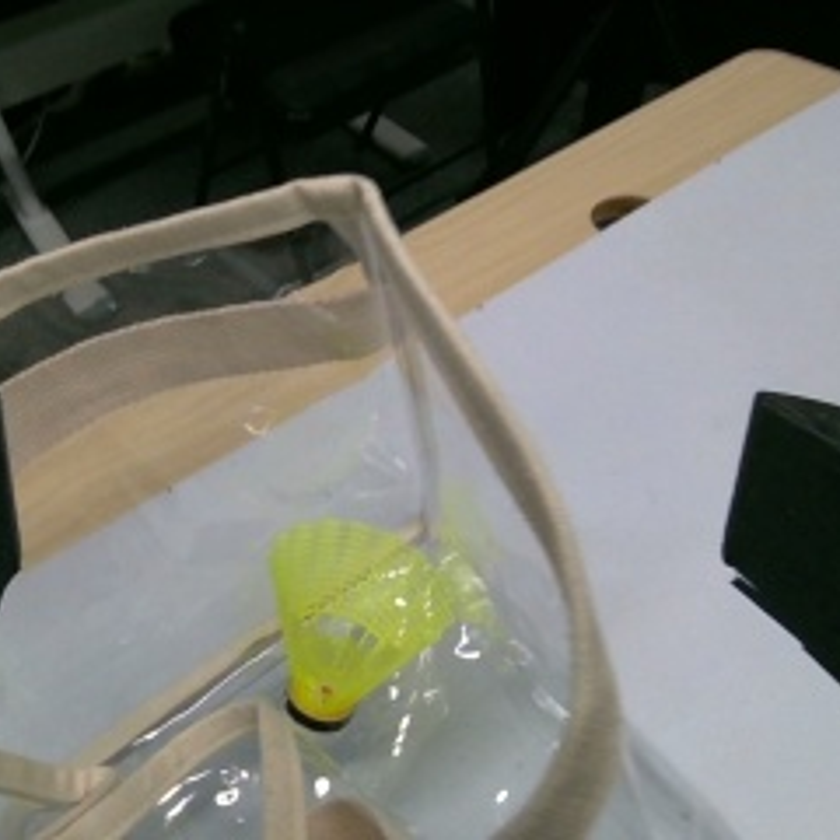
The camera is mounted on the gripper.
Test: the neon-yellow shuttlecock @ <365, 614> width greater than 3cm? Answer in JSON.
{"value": true}
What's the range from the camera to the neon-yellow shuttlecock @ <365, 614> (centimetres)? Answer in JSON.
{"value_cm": 25.9}
